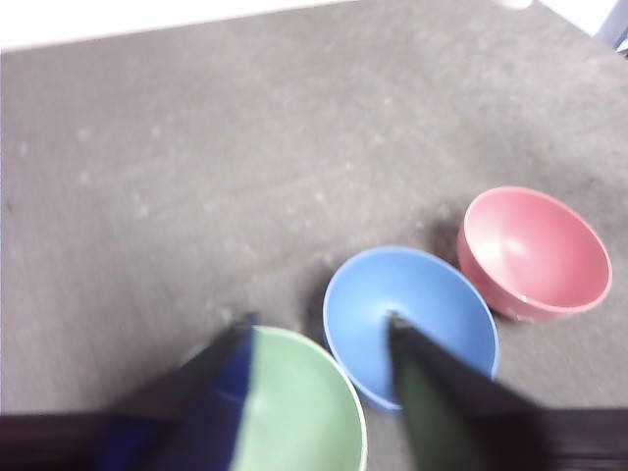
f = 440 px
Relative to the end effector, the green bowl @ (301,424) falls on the left.
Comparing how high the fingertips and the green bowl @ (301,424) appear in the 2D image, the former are higher.
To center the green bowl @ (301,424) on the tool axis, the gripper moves 1.6 cm left and 19.8 cm down.
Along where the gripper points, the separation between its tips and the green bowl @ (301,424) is 17.1 cm.
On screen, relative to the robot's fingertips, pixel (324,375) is lower.
